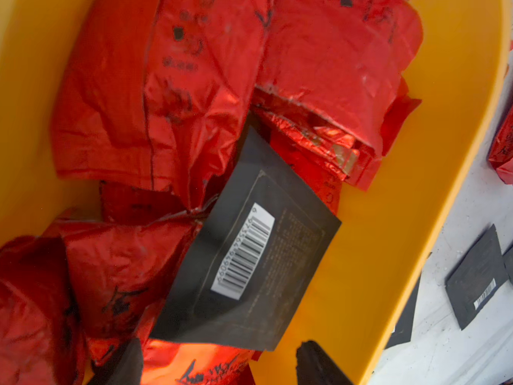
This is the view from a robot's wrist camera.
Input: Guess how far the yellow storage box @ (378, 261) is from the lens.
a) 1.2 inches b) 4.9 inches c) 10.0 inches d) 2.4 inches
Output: b
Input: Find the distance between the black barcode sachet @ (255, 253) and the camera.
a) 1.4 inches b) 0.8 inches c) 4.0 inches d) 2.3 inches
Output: c
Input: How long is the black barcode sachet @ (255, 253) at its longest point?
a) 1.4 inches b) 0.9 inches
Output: a
